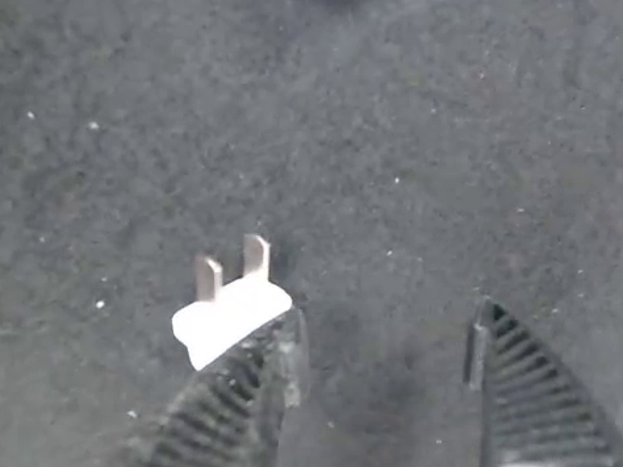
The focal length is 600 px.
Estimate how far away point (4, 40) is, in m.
0.111
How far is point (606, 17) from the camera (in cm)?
14.3
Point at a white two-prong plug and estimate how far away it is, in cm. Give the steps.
Location: (226, 312)
Edges: (174, 330), (269, 266)
Span in pixels = √((269 − 174)² + (330 − 266)²) = 115 px
True span ≈ 2.5 cm
Depth = focal length × true span / span in pixels = 600 × 2.5 / 115 = 13.0 cm
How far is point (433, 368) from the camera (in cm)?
15.5
